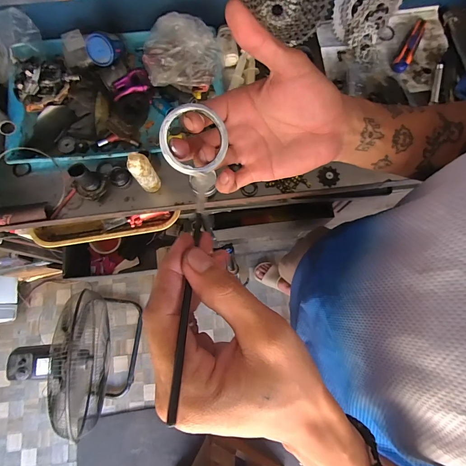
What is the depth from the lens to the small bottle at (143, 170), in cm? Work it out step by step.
Edge pixels: (130, 153), (157, 191)
True span parallel to the image plane ~ 8.7 cm
Span in pixels = sqrt((157 - 130)**2 + (191 - 153)**2) = 47 px
Focal length ~ 290 px
Distance from the camera = focal length * true span / span in pixels = 290 * 8.7 / 47 = 53.7 cm
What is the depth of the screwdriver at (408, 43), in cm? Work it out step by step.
Edge pixels: (424, 20), (396, 73)
True span parallel to the image plane ~ 13.5 cm
Span in pixels = sqrt((424 - 396)**2 + (73 - 20)**2) = 60 px
Distance from the camera = focal length * true span / span in pixels = 290 * 13.5 / 60 = 65.2 cm
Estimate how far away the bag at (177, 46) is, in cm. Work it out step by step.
Edge pixels: (142, 54), (221, 54)
True span parallel to the image plane ~ 16.2 cm
Span in pixels = 221 - 142 = 79 px
Distance from the camera = focal length * true span / span in pixels = 290 * 16.2 / 79 = 59.5 cm
